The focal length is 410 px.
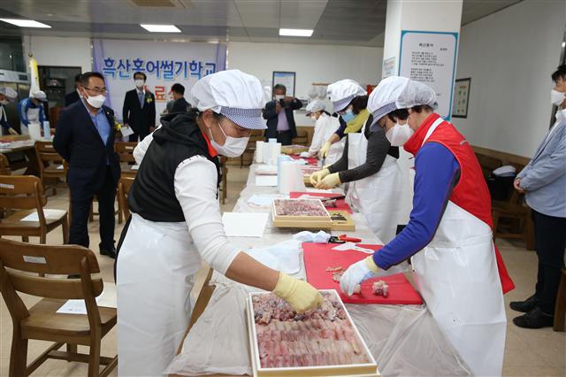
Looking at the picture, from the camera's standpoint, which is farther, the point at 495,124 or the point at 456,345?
the point at 495,124

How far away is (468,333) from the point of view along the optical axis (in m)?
1.32

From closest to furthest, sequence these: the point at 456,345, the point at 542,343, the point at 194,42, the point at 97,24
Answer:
the point at 456,345 < the point at 542,343 < the point at 97,24 < the point at 194,42

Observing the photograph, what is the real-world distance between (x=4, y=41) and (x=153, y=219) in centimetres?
881

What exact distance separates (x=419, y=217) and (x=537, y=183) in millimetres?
1832

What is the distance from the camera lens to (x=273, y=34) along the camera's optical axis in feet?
24.8

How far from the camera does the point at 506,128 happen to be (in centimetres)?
509

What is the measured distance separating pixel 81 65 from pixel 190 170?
8609 millimetres

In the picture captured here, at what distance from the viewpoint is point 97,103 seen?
3078mm

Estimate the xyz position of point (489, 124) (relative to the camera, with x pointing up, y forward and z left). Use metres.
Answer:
(0.86, 5.51, -2.77)

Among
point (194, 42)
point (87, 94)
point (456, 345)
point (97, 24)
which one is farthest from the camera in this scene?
point (194, 42)

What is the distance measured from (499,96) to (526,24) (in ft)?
2.89

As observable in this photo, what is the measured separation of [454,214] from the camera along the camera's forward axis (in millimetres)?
1358

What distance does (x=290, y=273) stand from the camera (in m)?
1.54

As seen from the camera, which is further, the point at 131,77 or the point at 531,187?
the point at 131,77

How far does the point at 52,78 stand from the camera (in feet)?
27.9

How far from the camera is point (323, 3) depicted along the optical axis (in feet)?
16.9

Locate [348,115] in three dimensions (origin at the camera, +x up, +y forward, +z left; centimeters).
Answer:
(52, 295, -47)

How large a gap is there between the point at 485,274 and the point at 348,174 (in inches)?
51.0

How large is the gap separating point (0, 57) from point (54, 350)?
25.7ft

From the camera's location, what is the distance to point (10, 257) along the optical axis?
1.54 meters

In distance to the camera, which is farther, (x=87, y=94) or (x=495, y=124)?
(x=495, y=124)

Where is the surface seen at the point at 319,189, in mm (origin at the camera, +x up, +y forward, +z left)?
(-10, 2998, -268)
